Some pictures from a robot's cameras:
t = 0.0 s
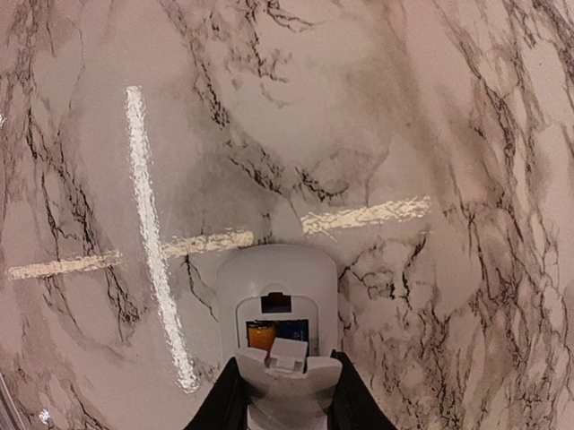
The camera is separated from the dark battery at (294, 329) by 10.0 centimetres.
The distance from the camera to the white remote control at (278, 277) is 10.2 centimetres.
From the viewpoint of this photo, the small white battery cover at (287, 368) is 6.9 centimetres away.
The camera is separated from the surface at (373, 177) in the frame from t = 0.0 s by 12.1 centimetres.
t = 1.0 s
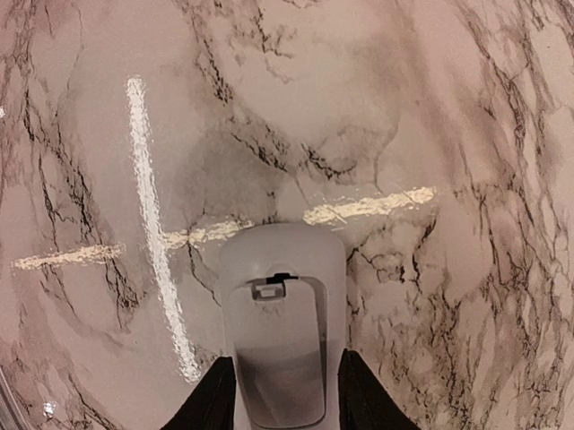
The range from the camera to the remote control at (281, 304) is 9.4 centimetres.
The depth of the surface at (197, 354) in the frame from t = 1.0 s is 11.8 centimetres.
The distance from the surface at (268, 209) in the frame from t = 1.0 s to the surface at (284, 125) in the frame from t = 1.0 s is 3.2 centimetres.
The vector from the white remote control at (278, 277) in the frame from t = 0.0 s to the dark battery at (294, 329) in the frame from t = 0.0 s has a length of 1.9 centimetres.
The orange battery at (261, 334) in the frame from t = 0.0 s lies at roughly 9.9 centimetres from the camera.
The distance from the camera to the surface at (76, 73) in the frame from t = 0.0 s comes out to 12.1 centimetres.
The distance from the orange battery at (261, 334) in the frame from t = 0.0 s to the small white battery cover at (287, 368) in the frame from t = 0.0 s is 3.1 centimetres.
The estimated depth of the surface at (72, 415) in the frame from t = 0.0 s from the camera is 12.1 centimetres.
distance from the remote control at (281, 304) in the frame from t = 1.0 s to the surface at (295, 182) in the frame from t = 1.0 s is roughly 4.6 centimetres
